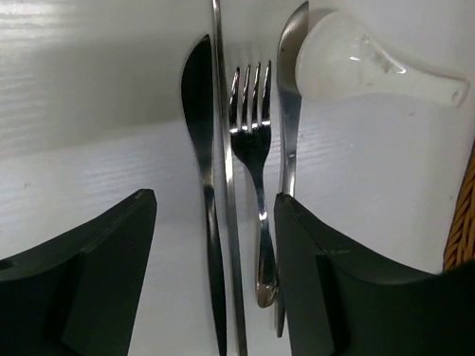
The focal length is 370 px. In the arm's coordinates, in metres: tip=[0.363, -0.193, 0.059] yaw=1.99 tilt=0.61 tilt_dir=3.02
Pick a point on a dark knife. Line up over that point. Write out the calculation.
Dark knife: pixel (197, 121)
Spot straight below the gripper: (185, 160)
Offset right in the image ≈ 0.007 m
Offset up in the image ≈ 0.020 m
Image right, in the arm's axes = (cos(yaw), sin(yaw)) = (cos(1.99), sin(1.99)) = (-0.407, 0.913)
Image up, in the arm's axes = (-sin(yaw), cos(yaw)) = (-0.913, -0.407)
Move = offset right × image right + offset up × image up = 0.007 × (-0.407, 0.913) + 0.020 × (-0.913, -0.407) = (-0.021, -0.002) m
Goal = tip + move = (0.363, -0.193) + (-0.021, -0.002) = (0.342, -0.195) m
Distance to move = √((-0.021)² + (-0.002)²) = 0.021 m
Already lined up (within 0.02 m)? 0.021 ≥ 0.02, so no
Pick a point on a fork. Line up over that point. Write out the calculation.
Fork: pixel (251, 131)
Spot straight below the gripper: (185, 160)
Offset right in the image ≈ 0.035 m
Offset up in the image ≈ 0.013 m
Image right, in the arm's axes = (cos(yaw), sin(yaw)) = (cos(1.99), sin(1.99)) = (-0.407, 0.913)
Image up, in the arm's axes = (-sin(yaw), cos(yaw)) = (-0.913, -0.407)
Move = offset right × image right + offset up × image up = 0.035 × (-0.407, 0.913) + 0.013 × (-0.913, -0.407) = (-0.026, 0.027) m
Goal = tip + move = (0.363, -0.193) + (-0.026, 0.027) = (0.337, -0.166) m
Distance to move = √((-0.026)² + 0.027²) = 0.037 m
Already lined up (within 0.02 m)? 0.037 ≥ 0.02, so no
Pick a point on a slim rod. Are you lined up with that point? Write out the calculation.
Slim rod: pixel (228, 174)
Spot straight below the gripper: (185, 160)
Offset right in the image ≈ 0.023 m
Offset up in the image ≈ -0.010 m
Image right, in the arm's axes = (cos(yaw), sin(yaw)) = (cos(1.99), sin(1.99)) = (-0.407, 0.913)
Image up, in the arm's axes = (-sin(yaw), cos(yaw)) = (-0.913, -0.407)
Move = offset right × image right + offset up × image up = 0.023 × (-0.407, 0.913) + (-0.010) × (-0.913, -0.407) = (0.000, 0.025) m
Goal = tip + move = (0.363, -0.193) + (0.000, 0.025) = (0.363, -0.168) m
Distance to move = √(0.000² + 0.025²) = 0.025 m
Lined up (within 0.02 m)? 0.025 ≥ 0.02, so no
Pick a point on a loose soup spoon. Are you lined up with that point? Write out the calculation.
Loose soup spoon: pixel (359, 69)
Spot straight below the gripper: (185, 160)
Offset right in the image ≈ 0.091 m
Offset up in the image ≈ 0.043 m
Image right, in the arm's axes = (cos(yaw), sin(yaw)) = (cos(1.99), sin(1.99)) = (-0.407, 0.913)
Image up, in the arm's axes = (-sin(yaw), cos(yaw)) = (-0.913, -0.407)
Move = offset right × image right + offset up × image up = 0.091 × (-0.407, 0.913) + 0.043 × (-0.913, -0.407) = (-0.076, 0.066) m
Goal = tip + move = (0.363, -0.193) + (-0.076, 0.066) = (0.287, -0.127) m
Distance to move = √((-0.076)² + 0.066²) = 0.101 m
Lined up (within 0.02 m)? 0.101 ≥ 0.02, so no
